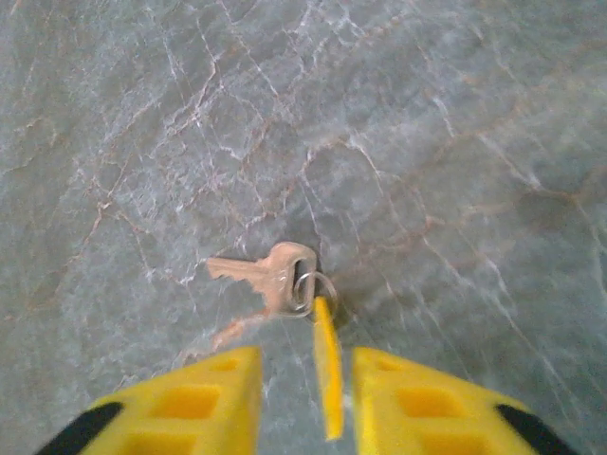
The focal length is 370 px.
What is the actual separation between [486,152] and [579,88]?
22 millimetres

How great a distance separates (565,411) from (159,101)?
0.18 metres

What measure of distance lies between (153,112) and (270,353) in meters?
0.12

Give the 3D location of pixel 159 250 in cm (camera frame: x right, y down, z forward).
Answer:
(-6.7, 1.2, 16.9)

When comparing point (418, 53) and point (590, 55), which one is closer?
point (590, 55)

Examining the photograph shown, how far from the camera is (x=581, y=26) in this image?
80 millimetres

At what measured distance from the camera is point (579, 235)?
8.2 centimetres

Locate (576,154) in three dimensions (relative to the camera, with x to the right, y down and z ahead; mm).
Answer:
(60, -16, 82)

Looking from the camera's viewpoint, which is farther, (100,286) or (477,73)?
(100,286)

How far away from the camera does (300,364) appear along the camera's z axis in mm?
128

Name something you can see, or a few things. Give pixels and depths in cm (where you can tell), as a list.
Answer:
- key (261, 275): 13.5 cm
- small ring (312, 287)

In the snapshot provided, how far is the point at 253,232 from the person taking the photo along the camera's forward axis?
13.7cm

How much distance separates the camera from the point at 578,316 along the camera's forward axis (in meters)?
0.08

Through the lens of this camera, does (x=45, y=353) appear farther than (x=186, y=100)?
Yes

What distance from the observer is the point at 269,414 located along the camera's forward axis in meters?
0.14

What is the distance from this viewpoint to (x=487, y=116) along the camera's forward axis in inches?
3.61

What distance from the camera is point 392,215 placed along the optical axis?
107 millimetres

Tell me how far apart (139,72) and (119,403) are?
15.4 centimetres
